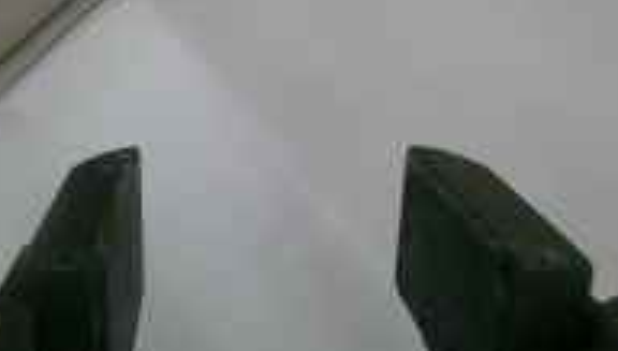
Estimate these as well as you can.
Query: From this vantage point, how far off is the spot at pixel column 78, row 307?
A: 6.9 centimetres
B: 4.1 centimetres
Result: A
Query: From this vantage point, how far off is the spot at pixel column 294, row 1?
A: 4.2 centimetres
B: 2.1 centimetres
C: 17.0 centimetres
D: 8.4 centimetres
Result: C
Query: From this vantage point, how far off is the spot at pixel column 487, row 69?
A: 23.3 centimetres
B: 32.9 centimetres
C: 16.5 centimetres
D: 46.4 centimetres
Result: C
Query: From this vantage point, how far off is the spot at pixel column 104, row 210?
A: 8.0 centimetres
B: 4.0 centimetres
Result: A
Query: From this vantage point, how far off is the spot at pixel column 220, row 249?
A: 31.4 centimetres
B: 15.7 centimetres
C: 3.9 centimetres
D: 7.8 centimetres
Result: B
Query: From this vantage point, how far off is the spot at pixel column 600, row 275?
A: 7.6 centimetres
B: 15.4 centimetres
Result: B
